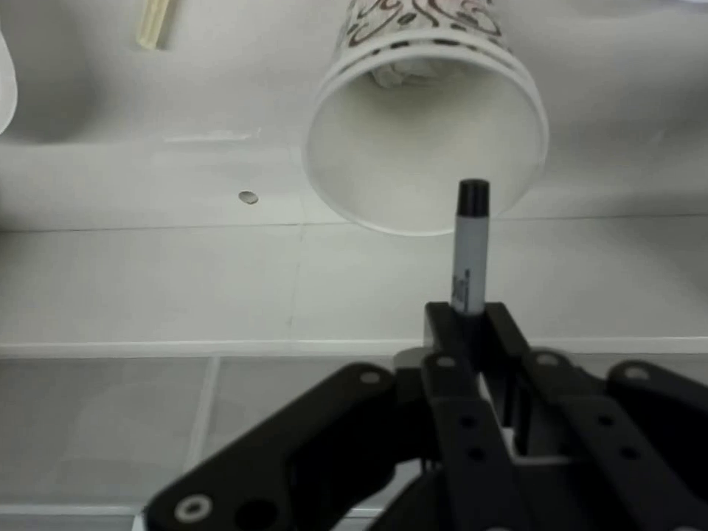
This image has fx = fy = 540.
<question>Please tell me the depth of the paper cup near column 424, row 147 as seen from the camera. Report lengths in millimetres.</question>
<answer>249 mm</answer>
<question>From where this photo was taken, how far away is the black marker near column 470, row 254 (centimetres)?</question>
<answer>15.0 cm</answer>
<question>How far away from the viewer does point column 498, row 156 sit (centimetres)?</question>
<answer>21.8 cm</answer>
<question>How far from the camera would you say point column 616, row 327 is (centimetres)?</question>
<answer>36.0 cm</answer>
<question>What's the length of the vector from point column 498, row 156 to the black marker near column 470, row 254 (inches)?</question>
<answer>3.3 in</answer>
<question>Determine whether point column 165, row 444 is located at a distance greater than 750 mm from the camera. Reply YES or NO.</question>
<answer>NO</answer>
